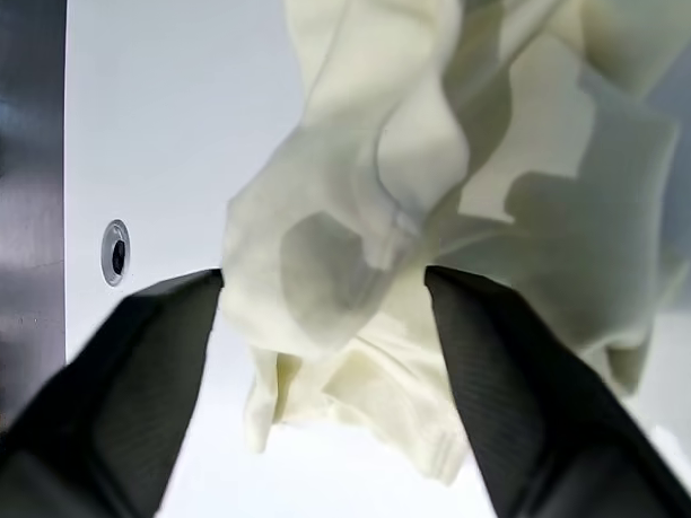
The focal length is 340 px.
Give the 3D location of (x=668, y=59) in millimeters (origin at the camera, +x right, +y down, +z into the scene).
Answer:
(83, -51, 86)

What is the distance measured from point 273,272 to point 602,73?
108 mm

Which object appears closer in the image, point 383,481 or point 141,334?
point 141,334

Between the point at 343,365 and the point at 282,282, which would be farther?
the point at 343,365

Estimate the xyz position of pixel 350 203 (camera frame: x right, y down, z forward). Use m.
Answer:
(0.001, -0.016, 0.097)

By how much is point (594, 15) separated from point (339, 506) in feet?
0.679

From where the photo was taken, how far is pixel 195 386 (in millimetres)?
83

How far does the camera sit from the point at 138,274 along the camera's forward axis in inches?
11.92

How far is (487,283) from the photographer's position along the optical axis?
0.260 ft

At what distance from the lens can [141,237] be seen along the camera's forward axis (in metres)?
0.301

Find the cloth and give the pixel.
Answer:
(440,156)

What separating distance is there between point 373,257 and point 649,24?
95 mm

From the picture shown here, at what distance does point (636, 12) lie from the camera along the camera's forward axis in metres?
0.091

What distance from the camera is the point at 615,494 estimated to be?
1.69 inches

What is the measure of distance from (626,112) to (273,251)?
103 mm

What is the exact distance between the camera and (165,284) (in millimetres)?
84

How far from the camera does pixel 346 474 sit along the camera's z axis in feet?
0.506

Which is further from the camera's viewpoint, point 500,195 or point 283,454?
point 283,454
